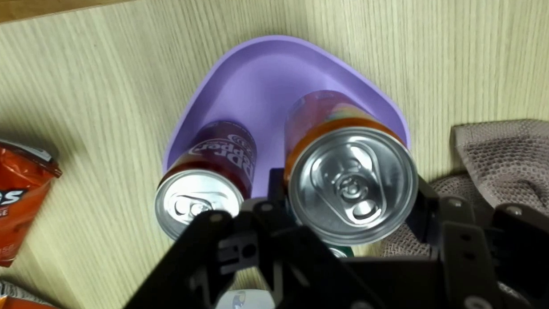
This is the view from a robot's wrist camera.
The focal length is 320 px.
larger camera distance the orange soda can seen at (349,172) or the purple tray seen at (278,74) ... The purple tray.
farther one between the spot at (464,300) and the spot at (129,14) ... The spot at (129,14).
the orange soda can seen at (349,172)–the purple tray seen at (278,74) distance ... 6.0 inches.
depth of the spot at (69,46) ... 10.2 inches.
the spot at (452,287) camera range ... 2.9 inches.
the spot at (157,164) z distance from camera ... 11.7 inches.
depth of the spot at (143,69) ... 10.5 inches.
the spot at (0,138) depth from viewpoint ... 11.2 inches.
